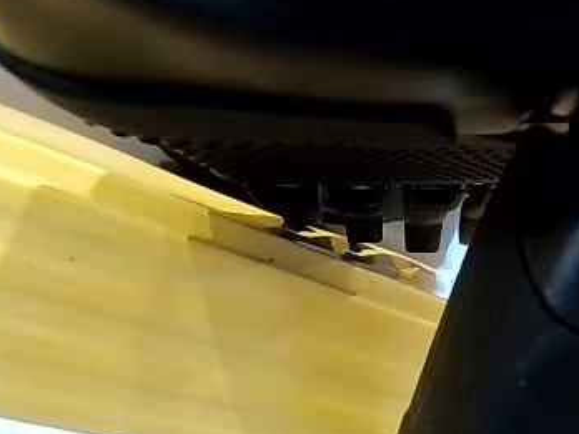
the surface at (524, 117) z-depth (centimetres): 5.9
the surface at (466, 125) camera distance (centimetres): 6.2
sensor-to-surface at (24, 223) distance (centimetres): 12.3
estimated 3D distance, the surface at (197, 145) to the surface at (24, 223) (centimetres): 6.1
the surface at (450, 394) depth estimate (centimetres): 7.2
the surface at (197, 145) depth value (centimetres): 8.1
the surface at (173, 288) → the surface at (524, 117) length (centimetres): 8.3
